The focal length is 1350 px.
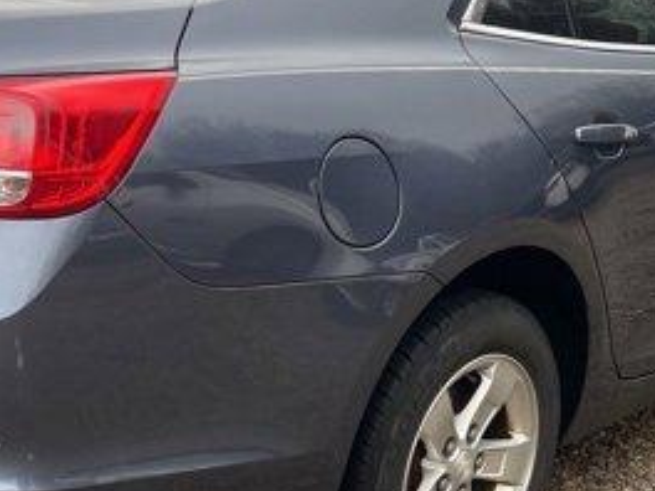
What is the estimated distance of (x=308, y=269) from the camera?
2.27 metres

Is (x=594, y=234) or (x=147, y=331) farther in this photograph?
(x=594, y=234)

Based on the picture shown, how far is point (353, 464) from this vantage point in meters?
2.46

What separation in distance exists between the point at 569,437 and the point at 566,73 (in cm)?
84

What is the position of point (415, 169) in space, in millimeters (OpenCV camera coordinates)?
(156, -135, 2439)

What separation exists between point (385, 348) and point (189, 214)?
19.0 inches

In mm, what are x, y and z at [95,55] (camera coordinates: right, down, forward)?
(-367, -300, 2122)

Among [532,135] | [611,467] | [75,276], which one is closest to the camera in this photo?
[75,276]

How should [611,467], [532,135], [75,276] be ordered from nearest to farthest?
1. [75,276]
2. [532,135]
3. [611,467]

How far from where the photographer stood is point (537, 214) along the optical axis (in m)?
2.70

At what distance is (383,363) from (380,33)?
0.62m

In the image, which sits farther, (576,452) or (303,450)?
(576,452)

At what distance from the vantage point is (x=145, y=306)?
210 centimetres

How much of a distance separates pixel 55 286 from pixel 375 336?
0.62 m

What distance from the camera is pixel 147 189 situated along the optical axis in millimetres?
2093

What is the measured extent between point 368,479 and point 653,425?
160 centimetres

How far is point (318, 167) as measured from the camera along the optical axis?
2.29 metres

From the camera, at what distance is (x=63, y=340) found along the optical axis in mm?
2031

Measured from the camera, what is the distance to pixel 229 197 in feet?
7.14

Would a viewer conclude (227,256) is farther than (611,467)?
No

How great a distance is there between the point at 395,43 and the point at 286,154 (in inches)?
16.1

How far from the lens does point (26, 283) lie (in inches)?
78.7

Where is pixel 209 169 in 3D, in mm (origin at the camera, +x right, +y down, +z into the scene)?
(-190, -121, 2162)
